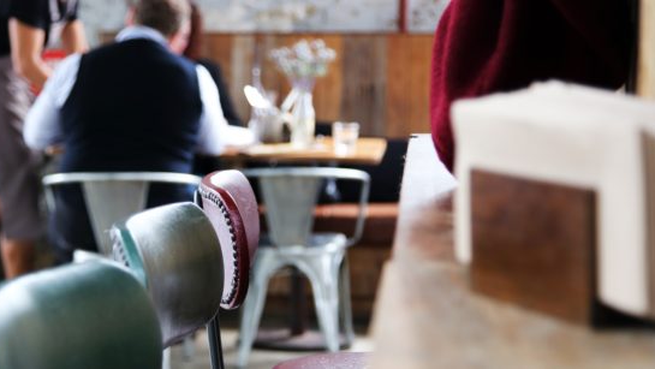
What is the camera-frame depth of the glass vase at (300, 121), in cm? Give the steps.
Edges: (303, 89), (300, 148)
Physical size across the view ≈ 22.2 cm
Size in the image = √((303 − 300)² + (148 − 89)²) = 59 px
Focal length ≈ 1280 px
Depth = focal length × physical size ÷ size in the image = 1280 × 22.2 ÷ 59 = 481.6 cm
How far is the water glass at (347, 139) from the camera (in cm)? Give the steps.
Edges: (344, 121), (344, 156)
Physical size across the view ≈ 13.0 cm
Size in the image = 156 − 121 = 35 px
Depth = focal length × physical size ÷ size in the image = 1280 × 13.0 ÷ 35 = 475.4 cm
